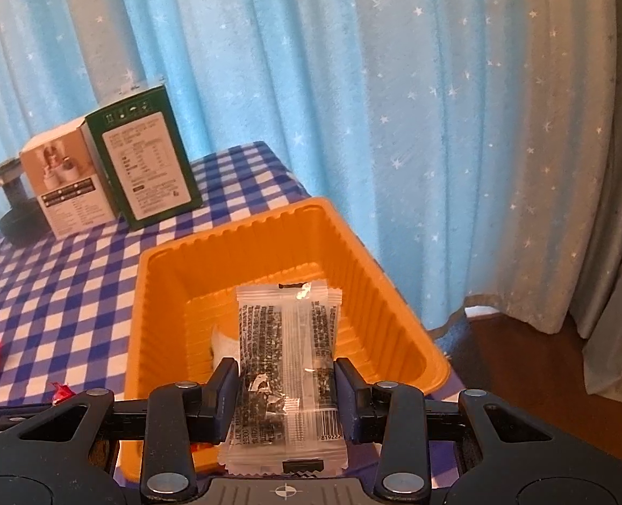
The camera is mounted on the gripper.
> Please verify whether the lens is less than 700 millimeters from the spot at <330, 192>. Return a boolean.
False
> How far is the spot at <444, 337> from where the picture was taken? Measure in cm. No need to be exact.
127
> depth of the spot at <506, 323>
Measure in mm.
1275
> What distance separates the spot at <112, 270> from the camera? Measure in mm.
515
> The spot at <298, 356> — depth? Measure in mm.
138
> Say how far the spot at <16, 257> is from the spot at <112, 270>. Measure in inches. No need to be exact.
12
